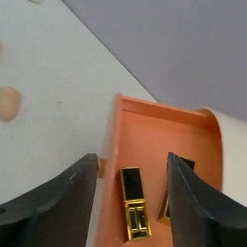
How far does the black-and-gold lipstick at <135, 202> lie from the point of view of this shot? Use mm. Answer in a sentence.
Judging by eye, the black-and-gold lipstick at <135, 202> is 272 mm from the camera.
